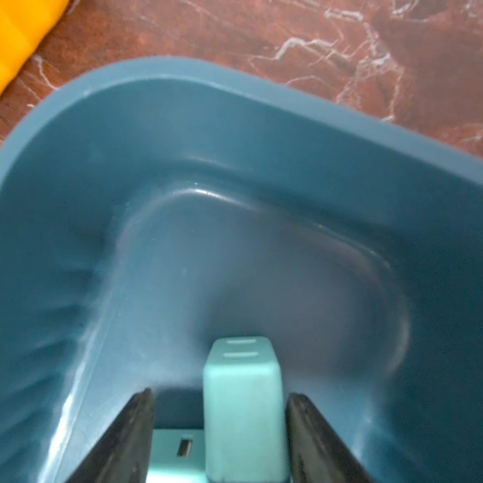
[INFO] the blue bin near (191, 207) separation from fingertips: 78 millimeters
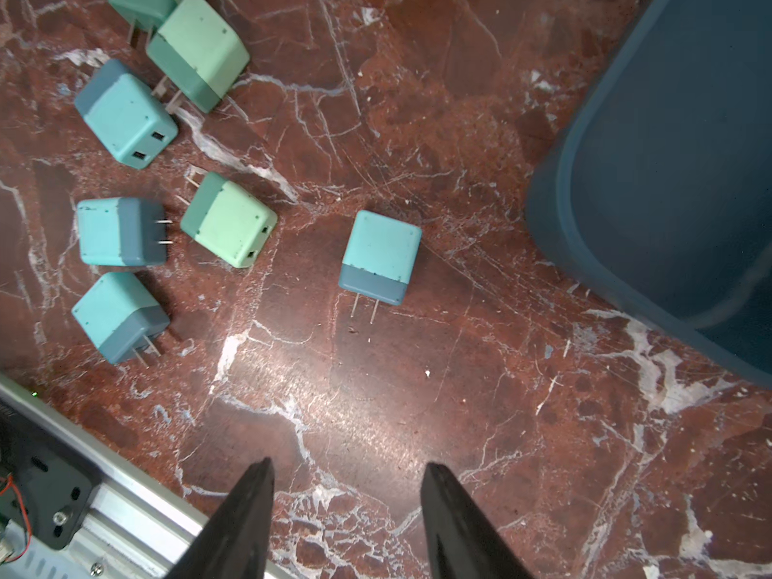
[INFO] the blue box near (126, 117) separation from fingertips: 230 millimeters
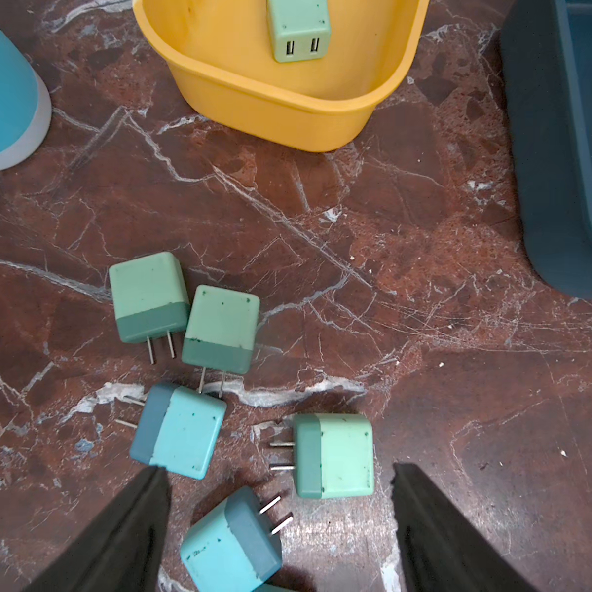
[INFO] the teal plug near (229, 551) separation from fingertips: 123 millimeters
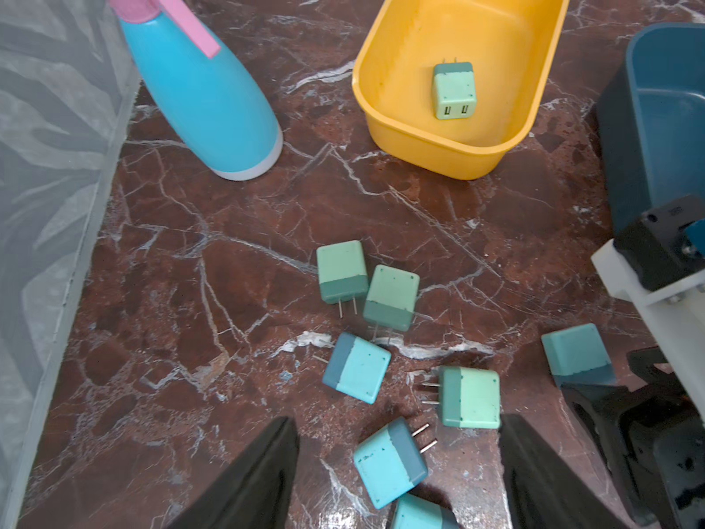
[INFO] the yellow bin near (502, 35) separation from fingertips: 413 millimeters
